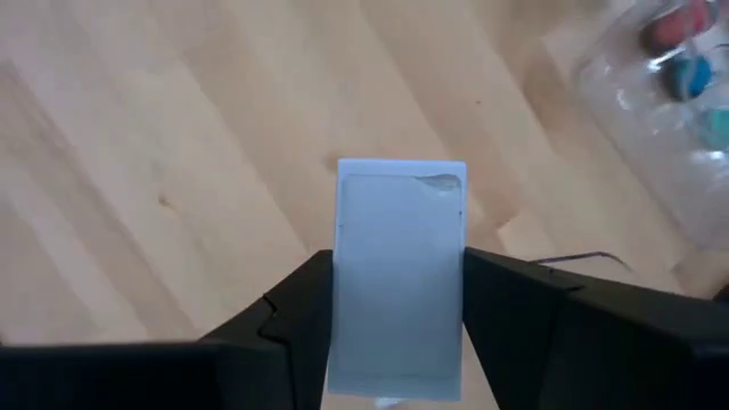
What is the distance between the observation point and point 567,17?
350 mm

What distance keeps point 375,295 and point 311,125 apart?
206 mm

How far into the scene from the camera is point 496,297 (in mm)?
79

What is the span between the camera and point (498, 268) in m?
0.083

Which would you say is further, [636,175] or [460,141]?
[636,175]

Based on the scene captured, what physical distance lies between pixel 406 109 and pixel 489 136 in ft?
0.256

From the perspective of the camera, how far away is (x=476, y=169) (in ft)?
1.037

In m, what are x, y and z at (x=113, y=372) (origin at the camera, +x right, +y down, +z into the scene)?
(-0.024, 0.016, 0.036)

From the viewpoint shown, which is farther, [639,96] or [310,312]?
[639,96]

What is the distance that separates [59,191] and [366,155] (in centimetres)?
21.0

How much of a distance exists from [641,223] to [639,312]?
38.5 cm

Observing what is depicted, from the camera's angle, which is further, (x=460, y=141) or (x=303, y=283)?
(x=460, y=141)

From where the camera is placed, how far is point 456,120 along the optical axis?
314 millimetres

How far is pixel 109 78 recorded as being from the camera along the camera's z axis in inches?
9.98

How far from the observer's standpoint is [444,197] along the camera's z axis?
10.4 centimetres

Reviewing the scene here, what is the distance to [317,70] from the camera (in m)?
0.288

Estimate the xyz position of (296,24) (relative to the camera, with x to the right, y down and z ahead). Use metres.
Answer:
(-0.051, -0.139, 0.287)

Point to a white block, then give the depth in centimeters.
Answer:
[399,277], 10.2 centimeters
